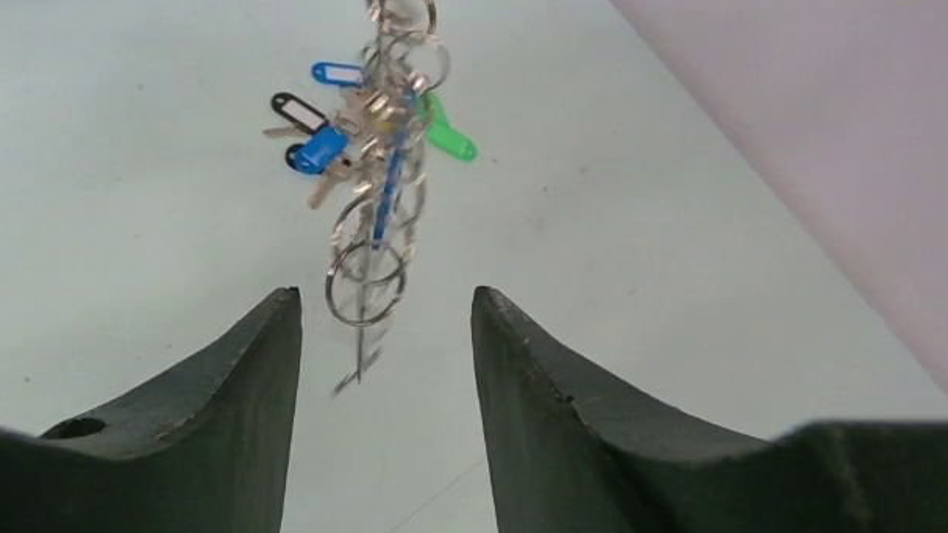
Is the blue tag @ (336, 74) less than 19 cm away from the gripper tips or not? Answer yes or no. no
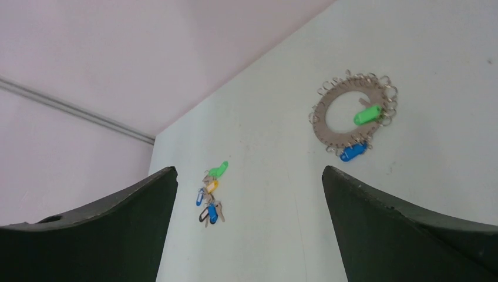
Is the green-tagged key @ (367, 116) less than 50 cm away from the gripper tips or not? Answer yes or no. yes
